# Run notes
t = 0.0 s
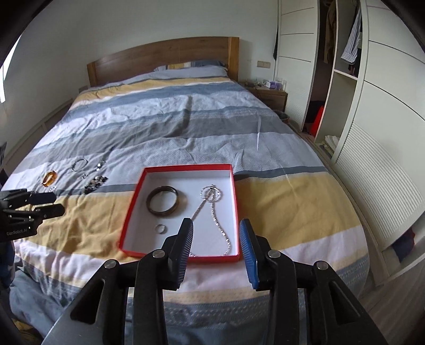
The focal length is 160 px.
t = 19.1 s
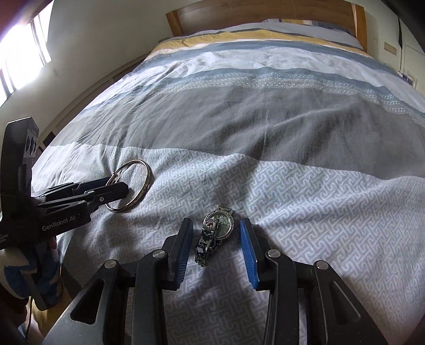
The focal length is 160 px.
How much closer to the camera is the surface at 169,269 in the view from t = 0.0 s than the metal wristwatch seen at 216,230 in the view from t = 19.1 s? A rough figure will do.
4 centimetres
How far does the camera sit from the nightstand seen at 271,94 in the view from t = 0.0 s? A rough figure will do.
roughly 151 centimetres
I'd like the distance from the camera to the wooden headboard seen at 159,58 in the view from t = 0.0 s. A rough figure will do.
roughly 137 centimetres
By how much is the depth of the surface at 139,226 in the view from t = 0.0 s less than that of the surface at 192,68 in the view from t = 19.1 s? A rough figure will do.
10 centimetres
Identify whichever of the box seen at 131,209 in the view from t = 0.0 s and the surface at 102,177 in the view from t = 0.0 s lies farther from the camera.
the surface at 102,177 in the view from t = 0.0 s
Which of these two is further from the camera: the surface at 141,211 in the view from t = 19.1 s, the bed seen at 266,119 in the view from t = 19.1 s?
the bed seen at 266,119 in the view from t = 19.1 s
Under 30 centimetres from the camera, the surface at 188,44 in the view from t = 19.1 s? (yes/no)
no
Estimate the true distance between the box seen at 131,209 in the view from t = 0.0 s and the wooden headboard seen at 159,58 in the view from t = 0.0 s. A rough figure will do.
roughly 184 centimetres
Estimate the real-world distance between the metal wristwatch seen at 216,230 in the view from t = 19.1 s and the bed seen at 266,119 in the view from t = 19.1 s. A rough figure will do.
roughly 13 centimetres
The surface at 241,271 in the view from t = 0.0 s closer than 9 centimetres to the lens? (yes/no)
no
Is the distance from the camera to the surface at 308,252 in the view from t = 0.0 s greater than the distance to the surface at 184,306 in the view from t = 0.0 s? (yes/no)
yes
